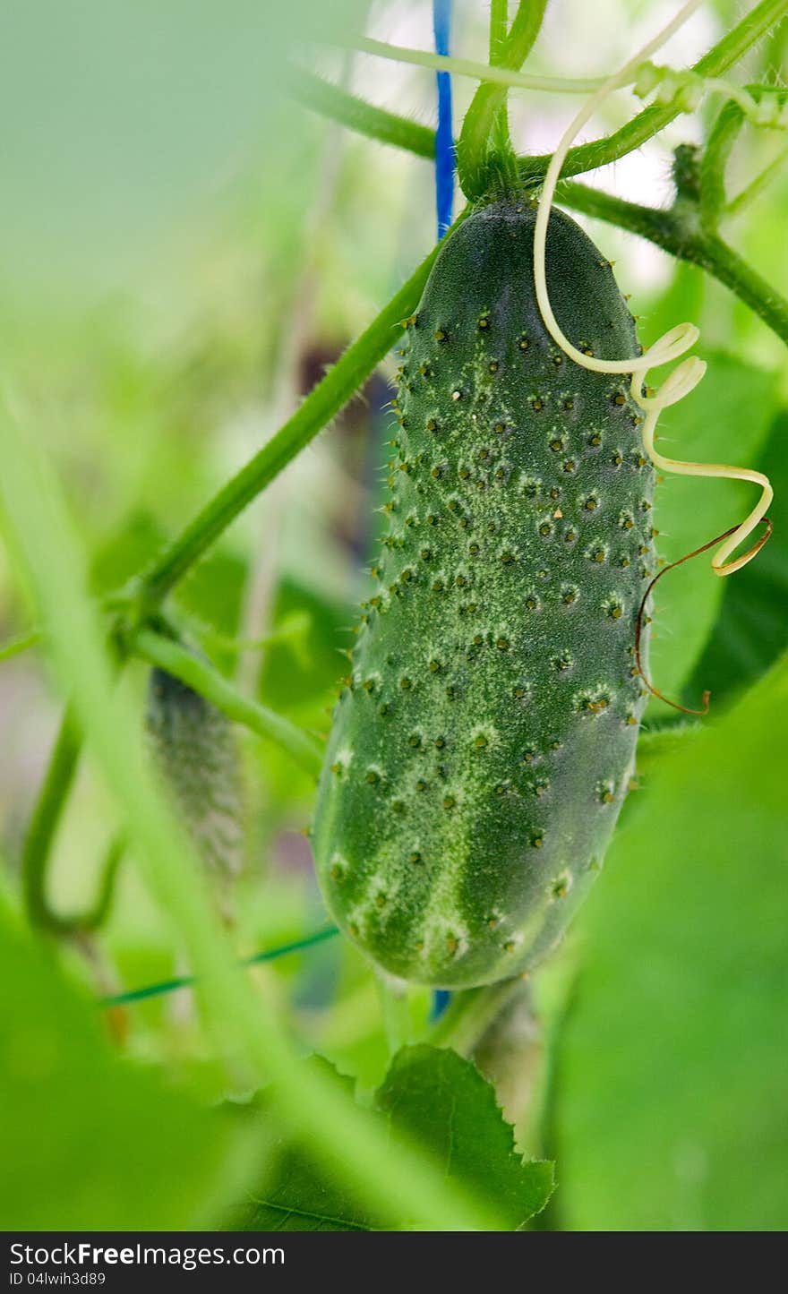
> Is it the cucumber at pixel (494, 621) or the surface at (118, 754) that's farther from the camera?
the cucumber at pixel (494, 621)
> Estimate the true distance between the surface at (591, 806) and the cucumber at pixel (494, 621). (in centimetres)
3.1 cm
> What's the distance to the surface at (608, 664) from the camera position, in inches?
10.1 in
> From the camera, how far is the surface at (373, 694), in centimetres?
26.4 cm
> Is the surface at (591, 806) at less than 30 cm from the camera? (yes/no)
yes
